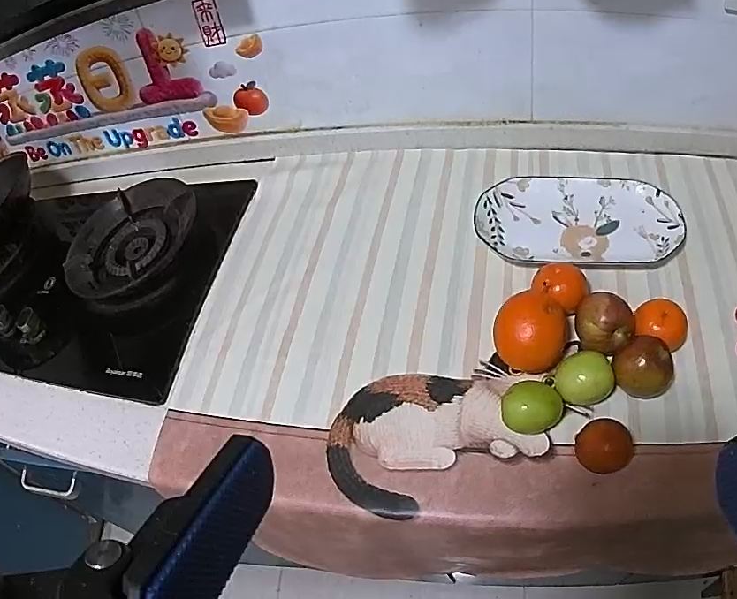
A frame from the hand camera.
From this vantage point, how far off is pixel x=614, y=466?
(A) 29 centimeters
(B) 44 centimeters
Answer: B
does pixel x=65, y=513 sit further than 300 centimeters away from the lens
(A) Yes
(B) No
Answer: B
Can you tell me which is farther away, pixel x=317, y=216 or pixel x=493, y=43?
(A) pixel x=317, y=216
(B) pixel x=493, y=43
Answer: A
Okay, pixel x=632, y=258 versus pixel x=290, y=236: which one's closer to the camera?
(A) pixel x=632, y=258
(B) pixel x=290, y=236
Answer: A
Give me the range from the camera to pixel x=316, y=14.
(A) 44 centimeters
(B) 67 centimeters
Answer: B
